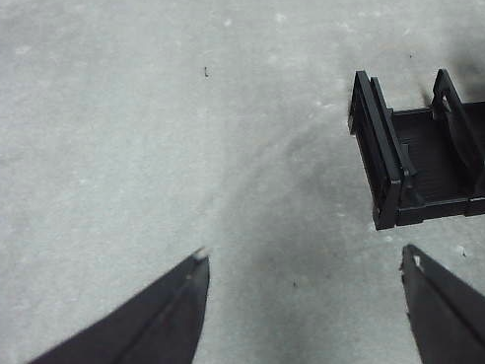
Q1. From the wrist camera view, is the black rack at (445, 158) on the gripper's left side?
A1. No.

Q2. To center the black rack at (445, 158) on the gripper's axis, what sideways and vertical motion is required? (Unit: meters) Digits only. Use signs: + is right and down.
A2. 0.132, 0.085

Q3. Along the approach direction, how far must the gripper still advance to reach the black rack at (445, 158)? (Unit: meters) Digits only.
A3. 0.300

